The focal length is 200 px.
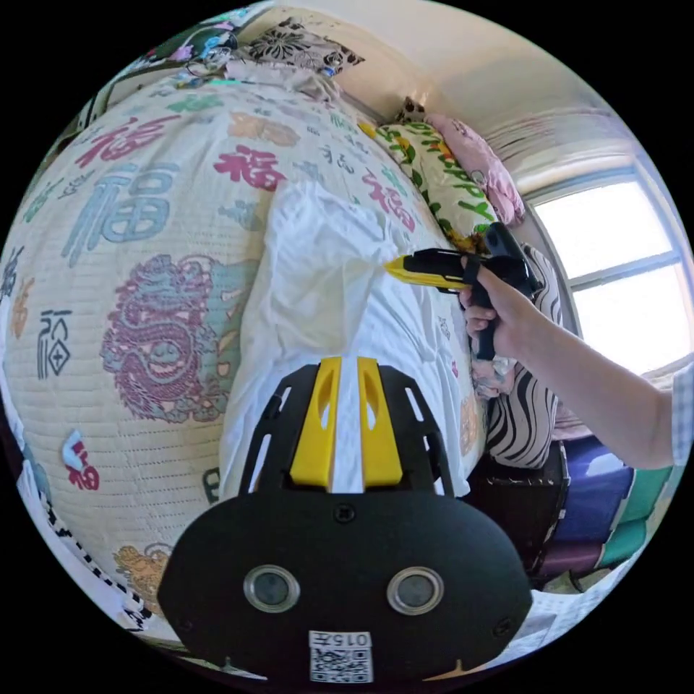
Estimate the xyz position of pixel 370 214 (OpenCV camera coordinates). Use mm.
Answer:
(42, -285, 353)

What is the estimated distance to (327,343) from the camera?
23.4 cm

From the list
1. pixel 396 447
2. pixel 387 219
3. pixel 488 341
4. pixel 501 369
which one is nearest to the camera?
pixel 396 447

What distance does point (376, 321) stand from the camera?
0.29 meters

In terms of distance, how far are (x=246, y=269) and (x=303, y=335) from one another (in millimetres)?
95

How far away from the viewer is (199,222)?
15.5 cm

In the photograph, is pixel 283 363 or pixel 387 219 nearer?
pixel 283 363

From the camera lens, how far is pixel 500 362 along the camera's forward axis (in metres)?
0.54

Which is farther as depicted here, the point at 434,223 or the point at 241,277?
the point at 434,223

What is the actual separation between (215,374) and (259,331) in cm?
5.9

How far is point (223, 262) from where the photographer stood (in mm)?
170

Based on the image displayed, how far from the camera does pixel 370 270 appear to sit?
0.31 metres

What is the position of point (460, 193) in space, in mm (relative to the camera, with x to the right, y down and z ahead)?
(481, -698, 631)

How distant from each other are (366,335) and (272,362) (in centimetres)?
13.5

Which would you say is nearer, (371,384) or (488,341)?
(371,384)

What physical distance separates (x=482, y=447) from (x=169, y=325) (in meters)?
0.83

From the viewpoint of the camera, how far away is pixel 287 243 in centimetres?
22.3

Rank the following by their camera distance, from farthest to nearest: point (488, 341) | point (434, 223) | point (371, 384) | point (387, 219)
point (434, 223), point (387, 219), point (488, 341), point (371, 384)

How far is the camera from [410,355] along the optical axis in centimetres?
33.6

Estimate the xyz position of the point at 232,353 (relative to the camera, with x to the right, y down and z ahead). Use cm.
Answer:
(-10.5, -0.2, 16.5)

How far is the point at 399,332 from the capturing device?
1.067ft

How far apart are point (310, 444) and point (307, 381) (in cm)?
3.7

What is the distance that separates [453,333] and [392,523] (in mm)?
540
